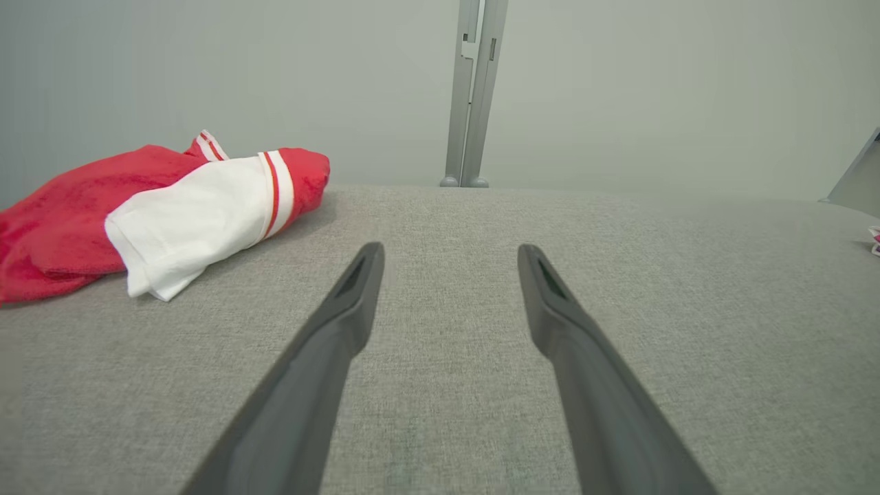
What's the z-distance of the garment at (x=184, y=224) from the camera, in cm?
Its depth is about 23.4 cm.
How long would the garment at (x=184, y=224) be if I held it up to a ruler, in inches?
Around 6.2 in, longest side.
